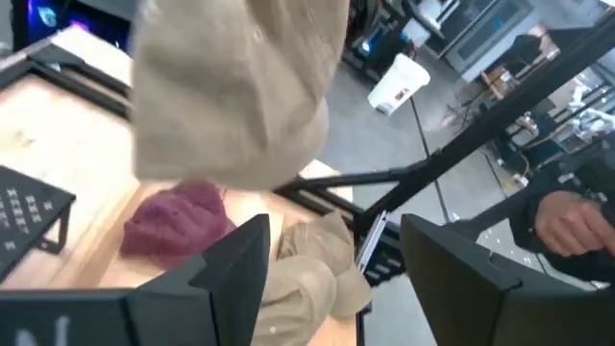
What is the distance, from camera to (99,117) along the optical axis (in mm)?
572

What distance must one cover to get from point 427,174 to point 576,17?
215.06 inches

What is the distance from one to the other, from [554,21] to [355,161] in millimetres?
4147

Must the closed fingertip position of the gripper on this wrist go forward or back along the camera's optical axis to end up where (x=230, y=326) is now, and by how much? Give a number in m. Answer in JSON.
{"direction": "back", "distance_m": 0.042}

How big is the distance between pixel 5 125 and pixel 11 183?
246mm

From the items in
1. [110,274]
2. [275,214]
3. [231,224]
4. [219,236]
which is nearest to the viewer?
[110,274]

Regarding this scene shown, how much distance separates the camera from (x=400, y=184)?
669mm

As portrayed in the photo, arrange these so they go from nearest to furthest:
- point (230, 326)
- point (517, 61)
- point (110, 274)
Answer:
point (230, 326), point (110, 274), point (517, 61)

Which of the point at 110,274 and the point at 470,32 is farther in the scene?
the point at 470,32

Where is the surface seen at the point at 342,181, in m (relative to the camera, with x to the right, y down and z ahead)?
(0.071, 0.011, 0.677)

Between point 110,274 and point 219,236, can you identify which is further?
point 219,236

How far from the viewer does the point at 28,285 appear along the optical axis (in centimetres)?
37.7

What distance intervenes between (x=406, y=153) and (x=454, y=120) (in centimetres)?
198.9

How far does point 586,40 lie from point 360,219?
20.52 inches

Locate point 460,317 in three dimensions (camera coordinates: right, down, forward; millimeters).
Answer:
(35, 33, 71)

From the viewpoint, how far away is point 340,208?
2.605 ft

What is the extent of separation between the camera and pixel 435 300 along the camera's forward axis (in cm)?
8.2

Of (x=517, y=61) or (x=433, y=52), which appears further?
(x=433, y=52)

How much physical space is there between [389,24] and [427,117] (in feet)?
5.127

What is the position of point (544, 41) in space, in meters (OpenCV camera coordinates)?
(3.321, -1.904, 4.358)

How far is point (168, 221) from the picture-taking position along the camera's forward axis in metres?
0.479

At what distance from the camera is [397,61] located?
349.1cm

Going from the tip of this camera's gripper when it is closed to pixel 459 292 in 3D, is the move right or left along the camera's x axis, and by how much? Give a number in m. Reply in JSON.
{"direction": "right", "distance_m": 0.024}

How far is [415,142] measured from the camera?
390.0 centimetres

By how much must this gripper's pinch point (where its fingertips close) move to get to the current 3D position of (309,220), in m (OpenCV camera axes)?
(-0.010, 0.084, 0.615)

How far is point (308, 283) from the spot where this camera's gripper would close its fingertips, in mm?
441

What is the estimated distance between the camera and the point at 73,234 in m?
0.435
